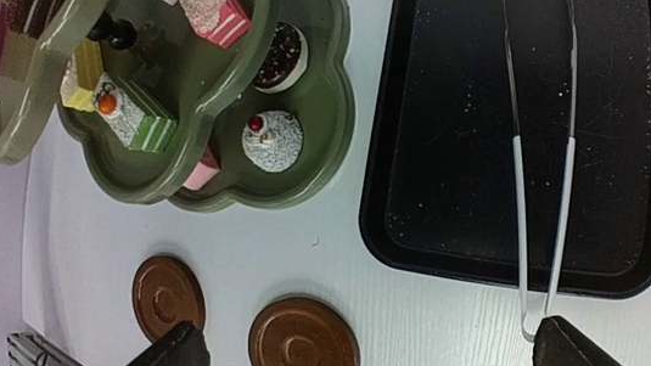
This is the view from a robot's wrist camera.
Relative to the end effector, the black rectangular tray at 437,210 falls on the right.
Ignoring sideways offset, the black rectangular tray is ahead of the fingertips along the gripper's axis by 20.8 cm.
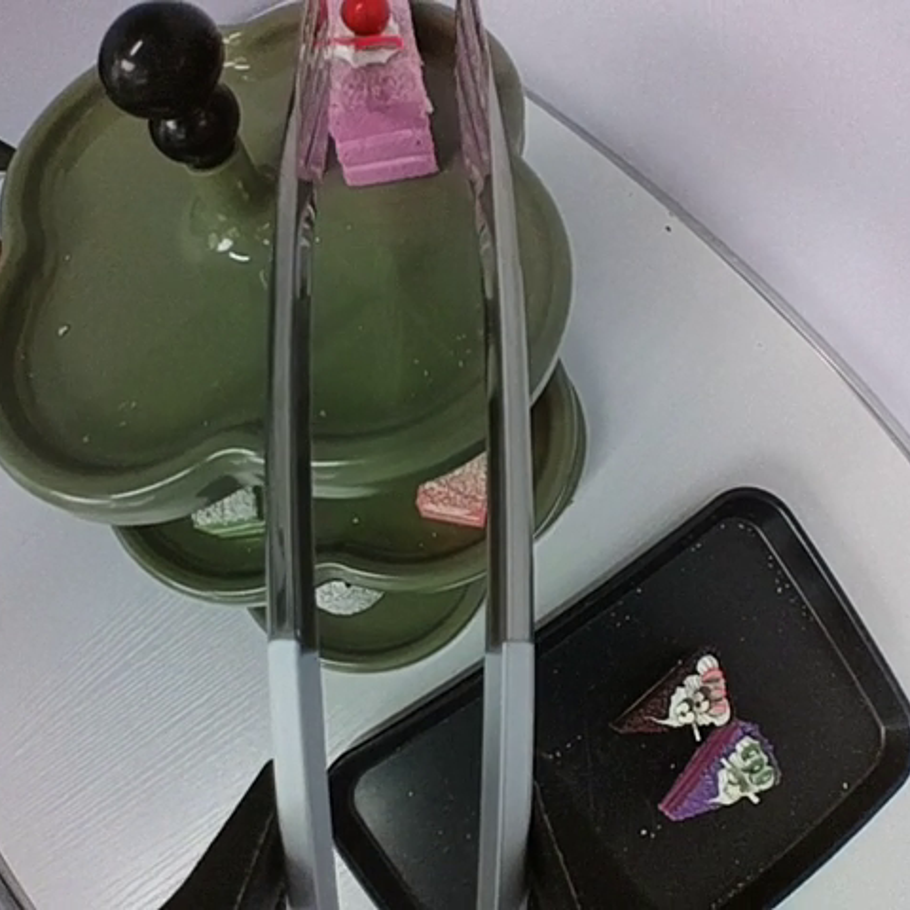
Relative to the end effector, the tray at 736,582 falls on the right.
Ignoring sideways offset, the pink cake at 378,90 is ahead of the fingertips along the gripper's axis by 12.4 cm.
